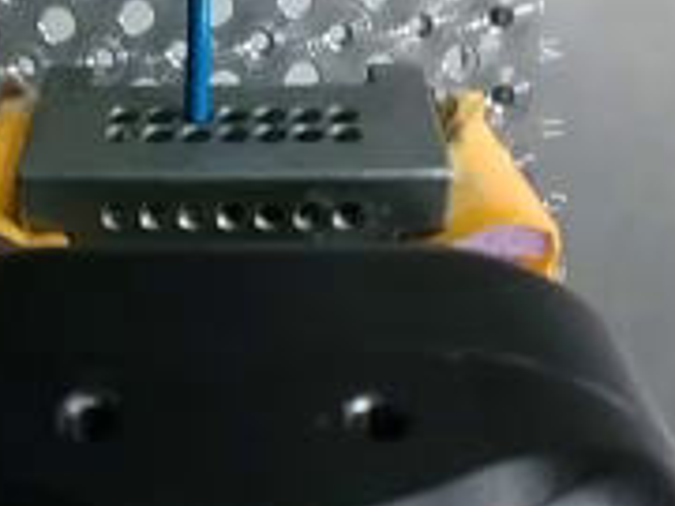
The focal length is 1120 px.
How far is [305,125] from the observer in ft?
0.40

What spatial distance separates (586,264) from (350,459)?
0.806ft

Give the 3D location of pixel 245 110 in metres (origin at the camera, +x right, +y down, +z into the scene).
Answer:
(-0.010, -0.016, 0.124)

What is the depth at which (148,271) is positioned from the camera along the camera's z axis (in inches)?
3.55

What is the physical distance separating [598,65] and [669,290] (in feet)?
0.21

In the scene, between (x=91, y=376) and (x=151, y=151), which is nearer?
(x=91, y=376)

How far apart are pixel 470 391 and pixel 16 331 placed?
34mm

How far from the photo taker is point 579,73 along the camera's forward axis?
11.66 inches

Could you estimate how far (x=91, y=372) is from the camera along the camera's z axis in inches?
3.17

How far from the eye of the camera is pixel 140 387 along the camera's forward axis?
0.08 metres

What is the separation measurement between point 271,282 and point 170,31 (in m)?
0.20

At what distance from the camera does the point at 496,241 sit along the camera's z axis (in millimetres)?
118

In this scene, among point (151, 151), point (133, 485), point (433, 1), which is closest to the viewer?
point (133, 485)

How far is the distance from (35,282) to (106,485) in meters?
0.02

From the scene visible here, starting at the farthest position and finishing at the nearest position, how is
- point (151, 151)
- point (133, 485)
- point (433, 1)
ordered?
point (433, 1)
point (151, 151)
point (133, 485)

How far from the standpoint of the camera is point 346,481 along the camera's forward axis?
7.4 cm

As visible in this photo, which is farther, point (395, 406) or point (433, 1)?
point (433, 1)

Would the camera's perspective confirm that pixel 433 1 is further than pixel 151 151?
Yes

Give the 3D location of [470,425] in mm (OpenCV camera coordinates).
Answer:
(9, 12, 79)

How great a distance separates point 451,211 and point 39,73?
0.599 feet

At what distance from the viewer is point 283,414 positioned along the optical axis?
0.256ft

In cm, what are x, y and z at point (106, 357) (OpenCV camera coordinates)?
(-1.7, 0.8, 8.2)

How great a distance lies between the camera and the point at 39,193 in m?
0.11
